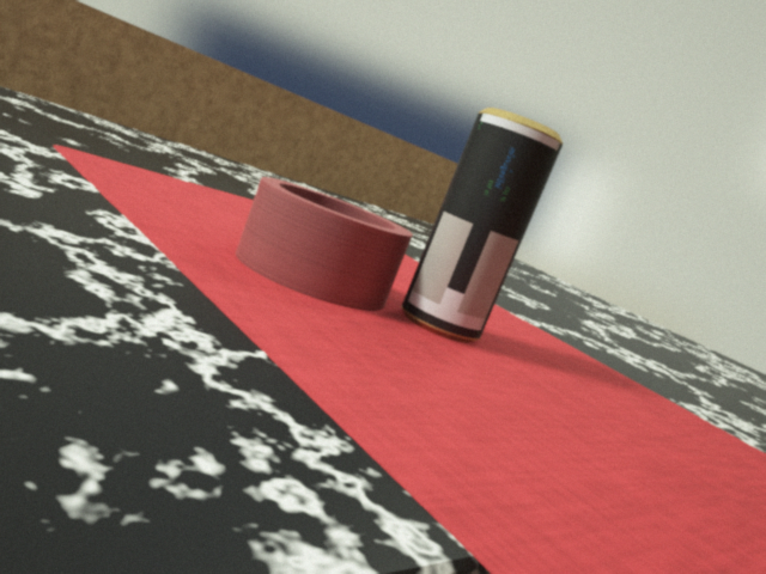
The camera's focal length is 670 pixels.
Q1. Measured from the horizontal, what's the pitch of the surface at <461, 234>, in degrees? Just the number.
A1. 90

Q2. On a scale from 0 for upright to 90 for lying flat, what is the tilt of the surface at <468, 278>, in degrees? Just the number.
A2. 0

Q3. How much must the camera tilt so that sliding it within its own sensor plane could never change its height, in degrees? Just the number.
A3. 80

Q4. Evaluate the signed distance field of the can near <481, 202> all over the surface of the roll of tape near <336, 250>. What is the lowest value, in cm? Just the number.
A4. 1.0

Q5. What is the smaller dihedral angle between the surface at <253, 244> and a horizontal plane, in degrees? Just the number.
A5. 90

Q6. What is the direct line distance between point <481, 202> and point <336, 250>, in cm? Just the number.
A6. 8.7

